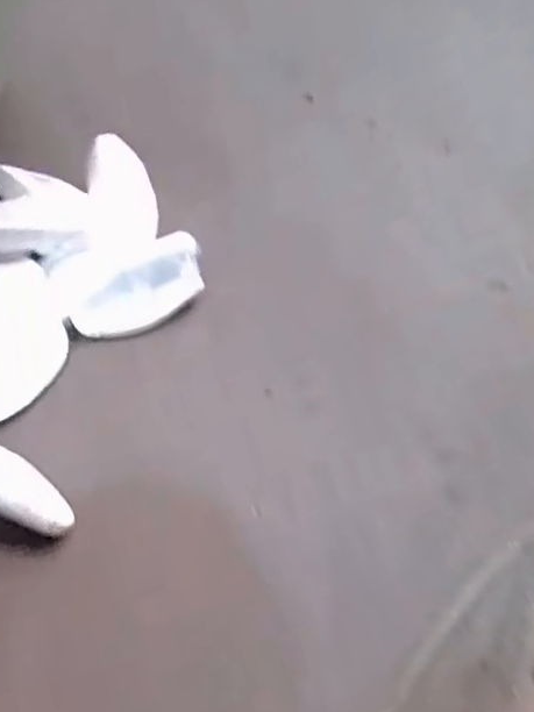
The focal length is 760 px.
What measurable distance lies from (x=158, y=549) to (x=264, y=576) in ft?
0.300

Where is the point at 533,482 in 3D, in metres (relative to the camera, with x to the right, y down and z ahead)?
(0.235, 0.111, 0.773)

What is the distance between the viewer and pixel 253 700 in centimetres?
61.5

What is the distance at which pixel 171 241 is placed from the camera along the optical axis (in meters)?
0.793

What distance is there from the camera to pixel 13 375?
735 millimetres

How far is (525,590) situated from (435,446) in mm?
141

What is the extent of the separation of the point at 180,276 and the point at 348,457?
25.0cm

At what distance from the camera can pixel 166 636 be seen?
0.629 metres

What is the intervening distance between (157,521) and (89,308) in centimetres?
22.7

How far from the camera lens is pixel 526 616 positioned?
702 mm

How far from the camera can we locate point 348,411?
0.812m

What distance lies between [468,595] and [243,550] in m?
0.183

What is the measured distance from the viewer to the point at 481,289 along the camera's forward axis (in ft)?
3.064

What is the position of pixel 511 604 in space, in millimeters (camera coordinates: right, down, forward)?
(192, 200, 699)

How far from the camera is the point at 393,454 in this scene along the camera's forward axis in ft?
2.548

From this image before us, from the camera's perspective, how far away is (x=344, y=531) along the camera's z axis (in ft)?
2.310

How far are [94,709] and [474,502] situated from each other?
37.5 centimetres

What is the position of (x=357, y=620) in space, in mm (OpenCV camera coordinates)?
(65, 206, 651)
